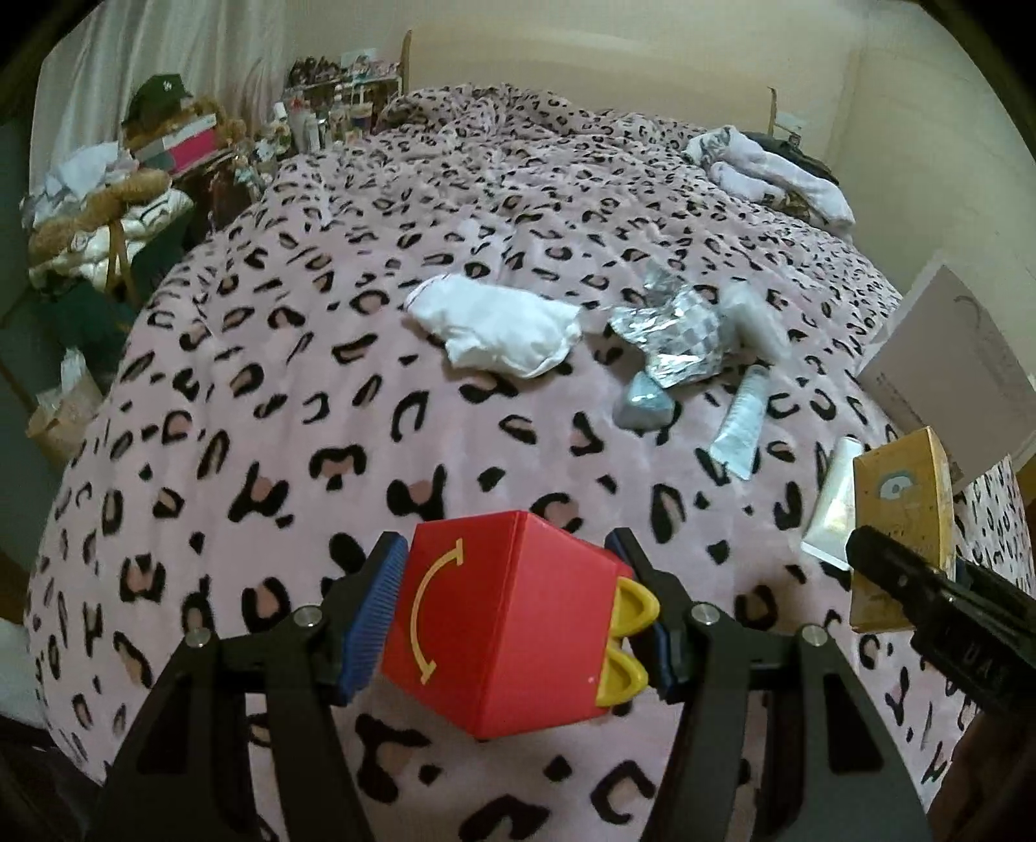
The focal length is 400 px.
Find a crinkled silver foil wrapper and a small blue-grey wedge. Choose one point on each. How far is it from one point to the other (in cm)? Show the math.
Crinkled silver foil wrapper: pixel (674, 334), depth ≈ 27.1 cm
Small blue-grey wedge: pixel (645, 405), depth ≈ 25.2 cm
Difference in the image plane ≈ 6.4 cm
Depth difference = 27.1 − 25.2 = 1.9 cm
Distance = √(difference in the image plane² + depth difference²) = √(6.4² + 1.9²) = 6.7 cm
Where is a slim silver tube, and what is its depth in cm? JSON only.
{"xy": [742, 418], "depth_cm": 25.8}
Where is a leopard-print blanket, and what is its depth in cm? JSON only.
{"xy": [272, 363], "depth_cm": 26.9}
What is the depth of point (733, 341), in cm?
29.5
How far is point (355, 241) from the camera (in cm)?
39.5
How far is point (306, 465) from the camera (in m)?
0.223
